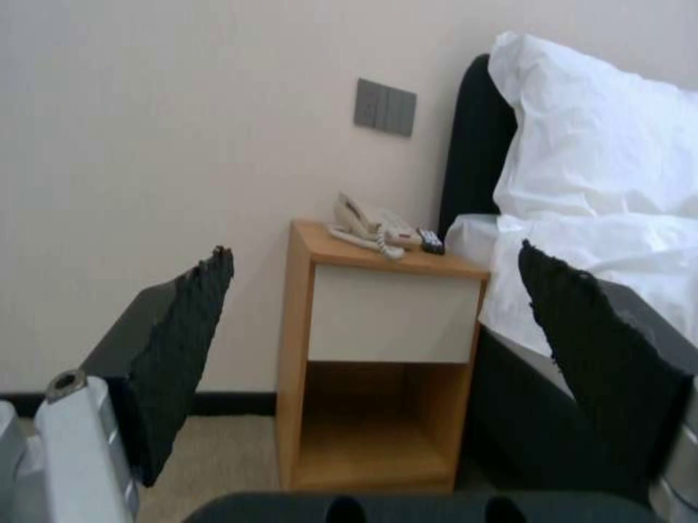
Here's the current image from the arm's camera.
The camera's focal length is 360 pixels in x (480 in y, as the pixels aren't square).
What's the distance from my viewpoint to pixel (382, 134)?
a. 100.8 cm
b. 172.7 cm
a. 100.8 cm

Give me the range from the camera to pixel (245, 271).
a. 96.7 cm
b. 189.5 cm
a. 96.7 cm

How far is pixel (380, 75) from where the picture was taken?
a. 97.5 cm
b. 203.1 cm
a. 97.5 cm

If I'm looking through this camera, how far away is pixel (319, 378)?
a. 253.8 cm
b. 397.8 cm
c. 161.9 cm
d. 103.3 cm
d. 103.3 cm

need distance pixel (380, 75) to pixel (382, 134)
a. 11.9 cm
b. 6.3 cm
c. 1.7 cm
d. 3.3 cm
a. 11.9 cm

Depth to pixel (122, 30), please.
a. 36.9 cm
b. 79.3 cm
c. 17.1 cm
b. 79.3 cm

How far apart are pixel (568, 59) and pixel (319, 378) in real space, point to point?
a. 185.0 cm
b. 91.0 cm
c. 22.0 cm
d. 44.8 cm
b. 91.0 cm

Please report the distance between the lens and pixel (568, 59).
a. 169.9 cm
b. 44.3 cm
c. 86.7 cm
d. 22.6 cm
c. 86.7 cm

